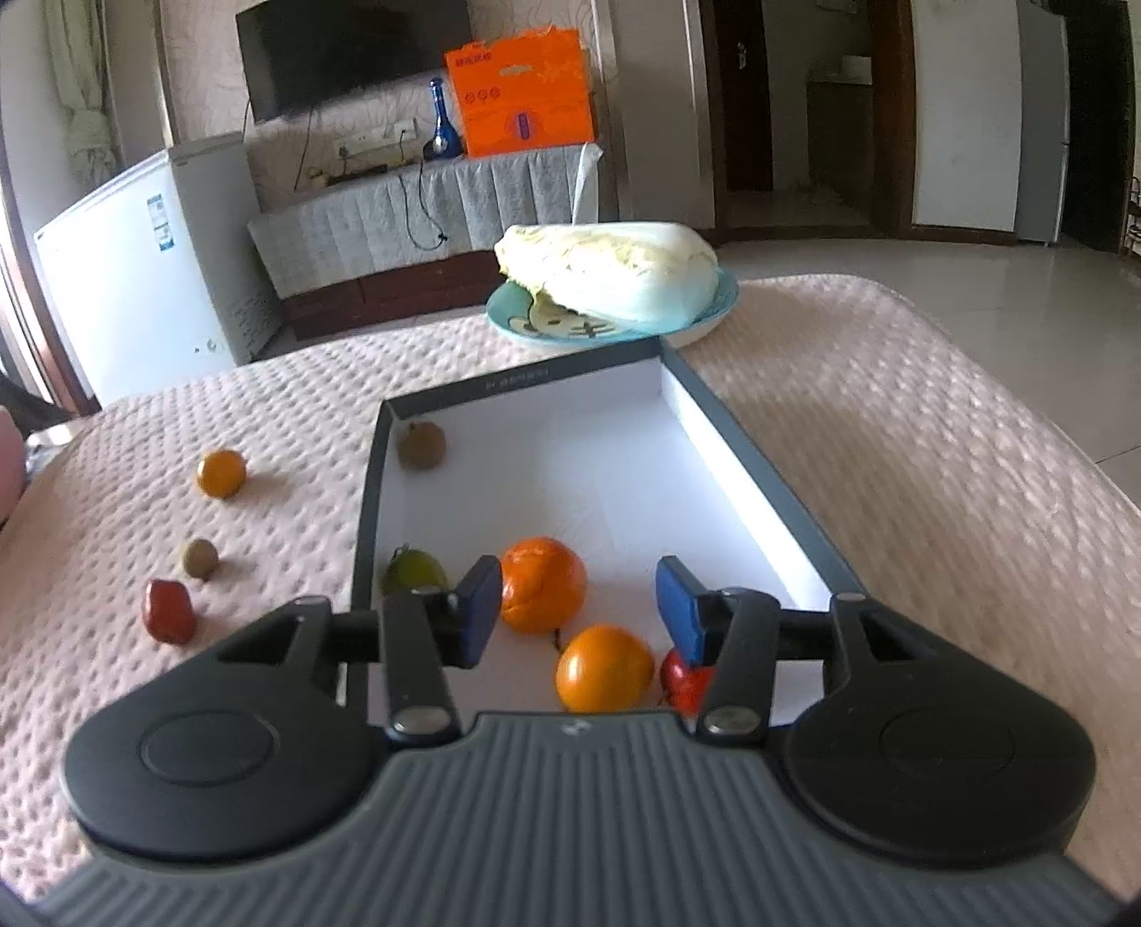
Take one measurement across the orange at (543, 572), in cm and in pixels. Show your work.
Actual size ≈ 3.7 cm
Edges: (543, 537), (543, 632)
Size in the image = 632 − 537 = 95 px
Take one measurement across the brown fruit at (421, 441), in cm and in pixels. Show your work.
Actual size ≈ 2.8 cm
Edges: (421, 422), (421, 469)
Size in the image = 469 − 422 = 47 px
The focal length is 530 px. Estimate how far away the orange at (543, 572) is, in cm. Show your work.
Depth = focal length × actual size / size in the image = 530 × 3.7 / 95 = 20.6 cm
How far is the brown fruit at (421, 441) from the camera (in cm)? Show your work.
Depth = focal length × actual size / size in the image = 530 × 2.8 / 47 = 31.6 cm
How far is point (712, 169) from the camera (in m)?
1.86
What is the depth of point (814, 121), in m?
2.62
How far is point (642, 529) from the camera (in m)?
0.25
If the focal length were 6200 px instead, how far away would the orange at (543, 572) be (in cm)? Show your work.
Depth = focal length × actual size / size in the image = 6200 × 3.7 / 95 = 241.5 cm
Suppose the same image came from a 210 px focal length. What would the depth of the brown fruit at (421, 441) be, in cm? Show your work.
Depth = focal length × actual size / size in the image = 210 × 2.8 / 47 = 12.5 cm
